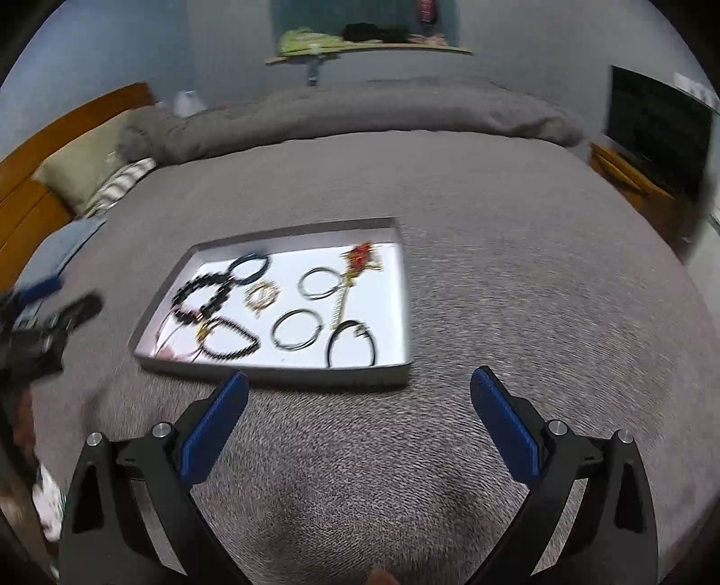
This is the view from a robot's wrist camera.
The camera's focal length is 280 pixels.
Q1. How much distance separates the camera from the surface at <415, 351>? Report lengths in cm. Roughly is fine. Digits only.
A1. 22

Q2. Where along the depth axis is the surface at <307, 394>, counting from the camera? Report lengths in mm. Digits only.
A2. 208

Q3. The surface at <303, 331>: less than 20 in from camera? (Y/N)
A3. Y

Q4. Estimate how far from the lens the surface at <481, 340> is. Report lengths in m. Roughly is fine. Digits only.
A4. 0.22

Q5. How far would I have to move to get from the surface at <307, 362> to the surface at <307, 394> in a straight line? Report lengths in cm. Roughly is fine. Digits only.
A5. 3

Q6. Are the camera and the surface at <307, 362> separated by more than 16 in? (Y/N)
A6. N

